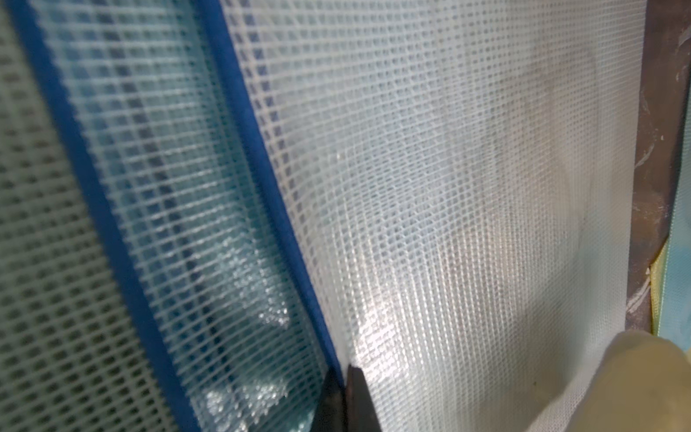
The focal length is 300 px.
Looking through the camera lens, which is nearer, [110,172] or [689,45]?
[110,172]

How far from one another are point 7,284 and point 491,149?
0.141 metres

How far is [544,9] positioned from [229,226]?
0.142m

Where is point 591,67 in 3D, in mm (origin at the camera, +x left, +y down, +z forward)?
(-120, -68, 144)

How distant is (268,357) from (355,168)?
59 millimetres

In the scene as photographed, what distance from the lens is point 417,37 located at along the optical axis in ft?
0.295

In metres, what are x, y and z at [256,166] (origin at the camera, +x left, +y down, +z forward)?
(0.023, -0.012, 0.075)

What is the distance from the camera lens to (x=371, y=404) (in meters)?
0.076

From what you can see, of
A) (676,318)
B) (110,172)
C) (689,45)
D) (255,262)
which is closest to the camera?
(110,172)

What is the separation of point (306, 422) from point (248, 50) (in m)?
0.105

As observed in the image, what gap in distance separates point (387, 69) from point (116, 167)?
72mm

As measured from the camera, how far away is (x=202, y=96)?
0.216 ft

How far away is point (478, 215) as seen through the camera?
11.9cm

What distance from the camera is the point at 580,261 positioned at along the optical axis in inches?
6.76

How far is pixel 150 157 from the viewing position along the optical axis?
63 mm

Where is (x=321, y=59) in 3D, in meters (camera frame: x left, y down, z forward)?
(0.006, -0.038, 0.077)

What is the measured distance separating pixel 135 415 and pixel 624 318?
30.5 cm

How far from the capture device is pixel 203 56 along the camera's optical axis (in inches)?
2.54

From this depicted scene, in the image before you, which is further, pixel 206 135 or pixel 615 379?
pixel 615 379

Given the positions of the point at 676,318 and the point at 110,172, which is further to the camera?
the point at 676,318

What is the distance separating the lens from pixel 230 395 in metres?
0.085

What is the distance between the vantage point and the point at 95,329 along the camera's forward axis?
0.214ft

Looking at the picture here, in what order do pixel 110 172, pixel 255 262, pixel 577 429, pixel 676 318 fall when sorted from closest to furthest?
pixel 110 172, pixel 255 262, pixel 577 429, pixel 676 318
